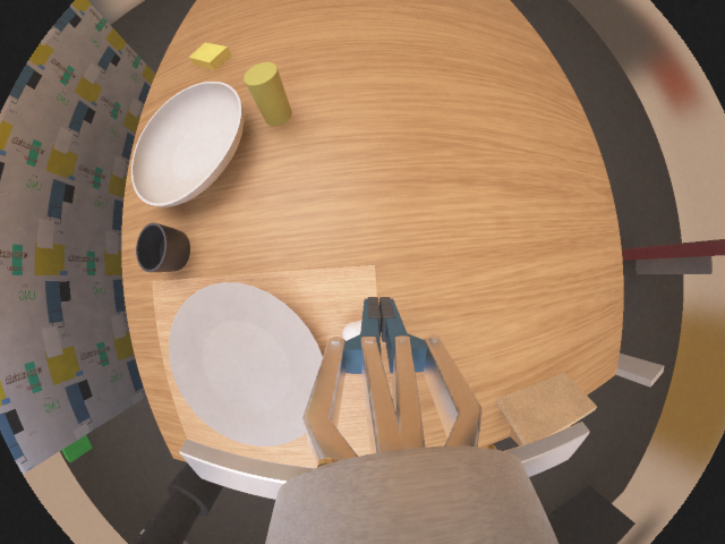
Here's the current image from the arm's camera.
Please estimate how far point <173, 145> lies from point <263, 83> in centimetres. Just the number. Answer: 18.4
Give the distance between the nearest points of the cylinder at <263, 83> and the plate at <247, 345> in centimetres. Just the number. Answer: 19.4
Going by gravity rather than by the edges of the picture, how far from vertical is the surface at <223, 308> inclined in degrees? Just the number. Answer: 67
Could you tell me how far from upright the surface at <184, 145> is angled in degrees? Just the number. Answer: 88
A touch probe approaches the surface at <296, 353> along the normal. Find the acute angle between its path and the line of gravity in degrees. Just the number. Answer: 23
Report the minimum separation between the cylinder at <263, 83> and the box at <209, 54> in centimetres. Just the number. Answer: 16.3
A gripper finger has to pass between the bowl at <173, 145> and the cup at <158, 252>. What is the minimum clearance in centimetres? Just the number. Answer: 2.0
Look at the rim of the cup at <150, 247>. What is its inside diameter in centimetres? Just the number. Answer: 5.0
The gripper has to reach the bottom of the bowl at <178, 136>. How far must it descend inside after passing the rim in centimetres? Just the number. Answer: 4.4
